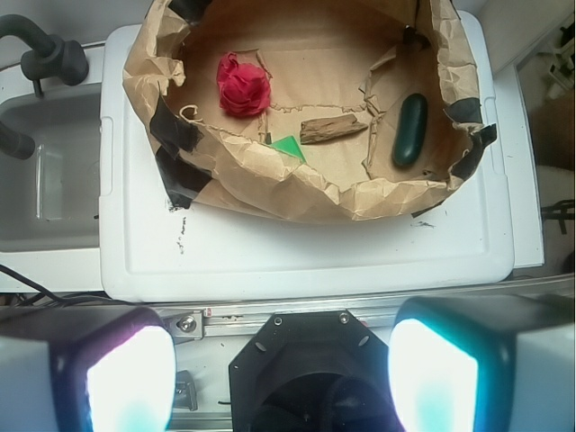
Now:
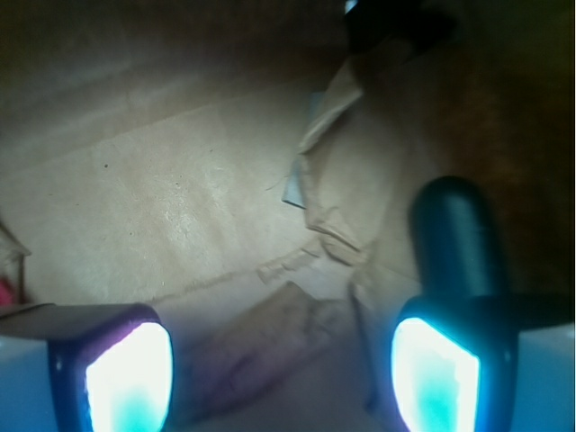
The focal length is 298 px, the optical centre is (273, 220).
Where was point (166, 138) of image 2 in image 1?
[326, 55]
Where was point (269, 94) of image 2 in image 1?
[366, 51]
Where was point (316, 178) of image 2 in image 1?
[372, 84]
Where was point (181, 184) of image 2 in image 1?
[326, 71]
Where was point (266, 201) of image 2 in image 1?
[352, 86]
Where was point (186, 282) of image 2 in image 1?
[318, 102]
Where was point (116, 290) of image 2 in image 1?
[295, 96]
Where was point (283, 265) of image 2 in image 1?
[350, 108]
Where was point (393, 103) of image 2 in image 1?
[411, 67]
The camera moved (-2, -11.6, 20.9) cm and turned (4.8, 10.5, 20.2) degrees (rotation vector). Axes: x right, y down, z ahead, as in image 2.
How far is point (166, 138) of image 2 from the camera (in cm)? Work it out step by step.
Same point in image 1: (326, 55)
Lens distortion: small
Without the rotation = (326, 55) rotated by (-4.8, -10.5, -20.2) degrees = (218, 87)
Shift in x = 218 - 166 = 52 px
Pixels from centre = 218 - 273 = -55 px
Depth = (focal length * move right - pixels from centre * move ahead) / shift = (298 * (-2) - (-55) * 20.9) / 52 = (-596 - (-1149.5)) / 52 = 553.5 / 52 = 10.6 cm
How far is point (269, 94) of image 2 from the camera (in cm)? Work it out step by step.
Same point in image 1: (366, 51)
Lens distortion: too large to triangulate
Estimated depth ~ 11.5 cm
